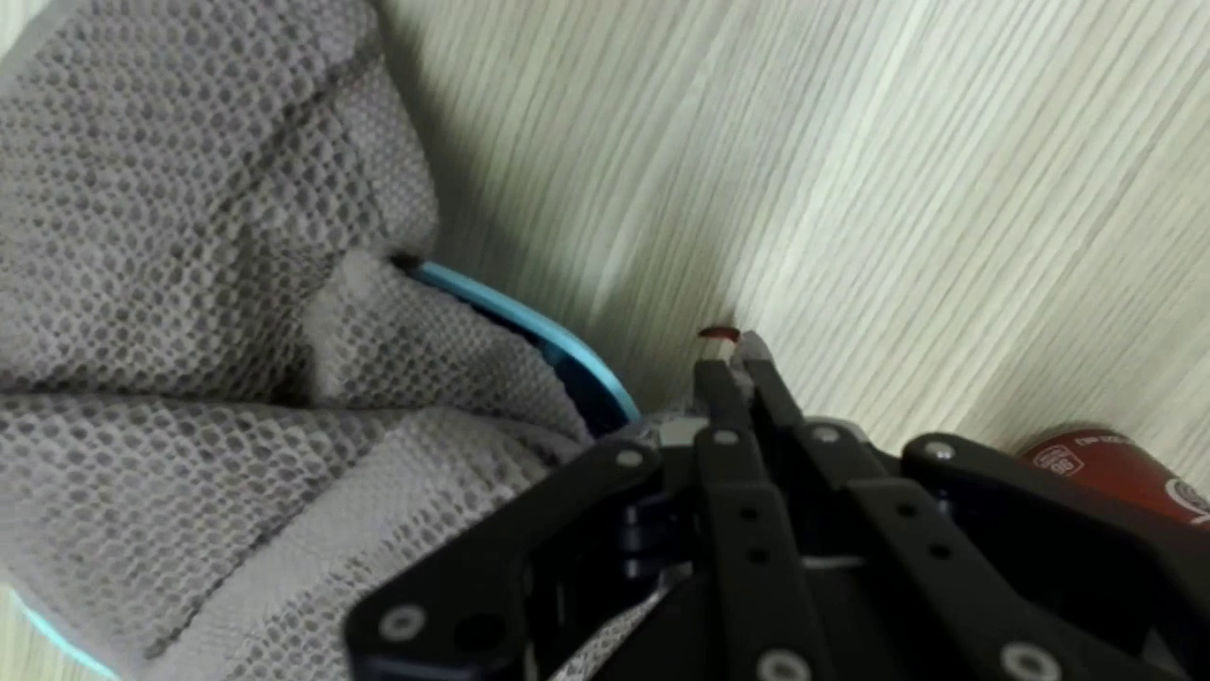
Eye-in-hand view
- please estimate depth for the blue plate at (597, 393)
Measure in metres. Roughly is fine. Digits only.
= 0.19
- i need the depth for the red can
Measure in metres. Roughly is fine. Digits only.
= 0.22
